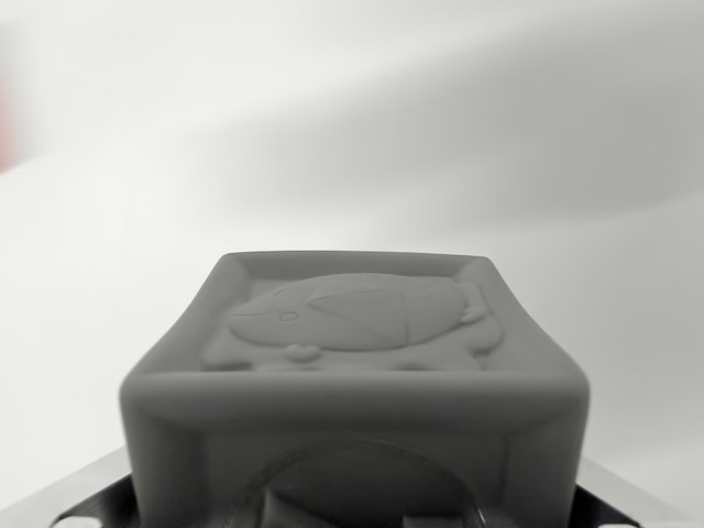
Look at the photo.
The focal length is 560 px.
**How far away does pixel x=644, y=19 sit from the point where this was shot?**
22.8 centimeters.

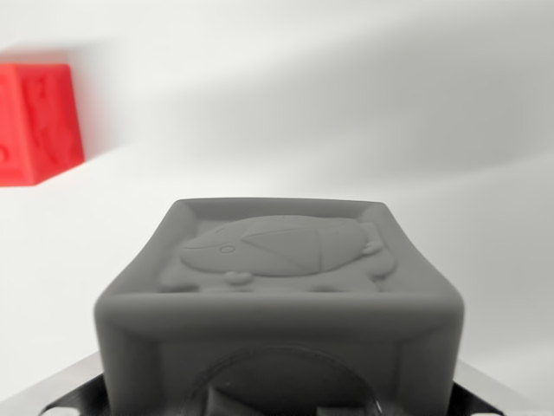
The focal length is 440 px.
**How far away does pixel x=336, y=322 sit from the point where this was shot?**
6.9 centimeters.

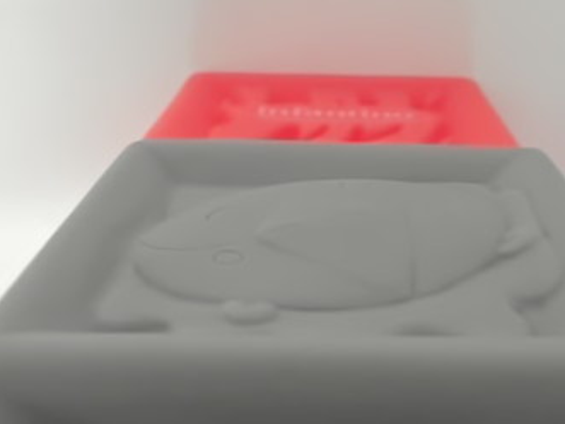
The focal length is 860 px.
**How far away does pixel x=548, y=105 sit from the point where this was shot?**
16.2 centimeters.

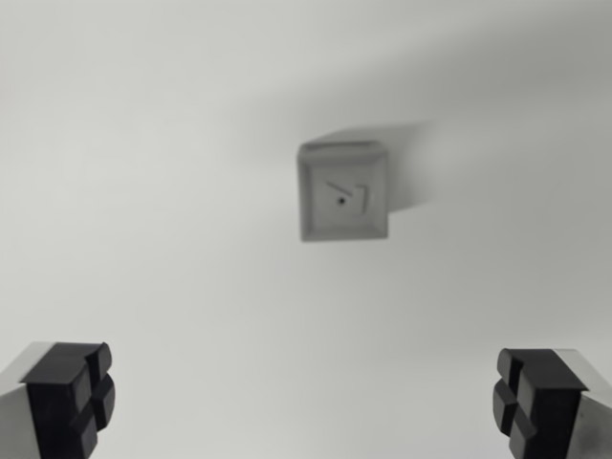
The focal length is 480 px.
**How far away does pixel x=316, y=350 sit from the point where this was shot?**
37.5 centimeters.

